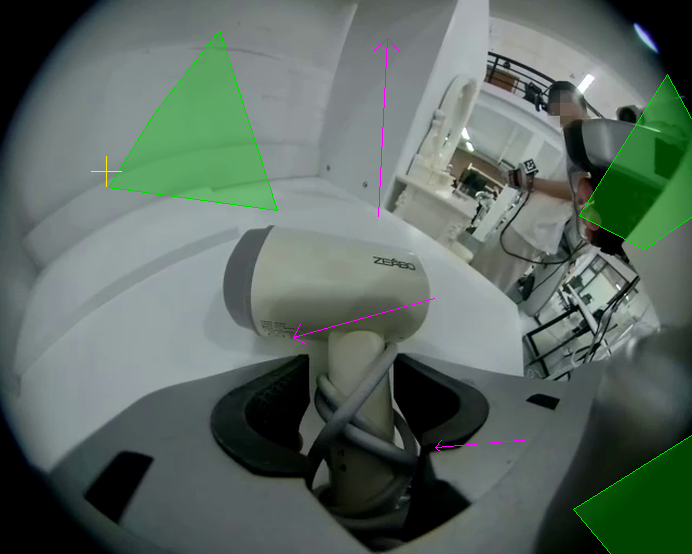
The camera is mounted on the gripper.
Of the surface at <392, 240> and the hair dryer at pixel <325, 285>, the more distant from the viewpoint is the surface at <392, 240>.
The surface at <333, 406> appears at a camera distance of 6.4 cm.
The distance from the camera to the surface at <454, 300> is 20.6 cm.
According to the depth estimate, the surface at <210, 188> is 23.9 cm from the camera.
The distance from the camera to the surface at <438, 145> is 75.1 cm.
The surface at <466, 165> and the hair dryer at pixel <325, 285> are 570.7 cm apart.
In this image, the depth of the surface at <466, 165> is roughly 348.8 cm.
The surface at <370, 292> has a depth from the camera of 7.2 cm.
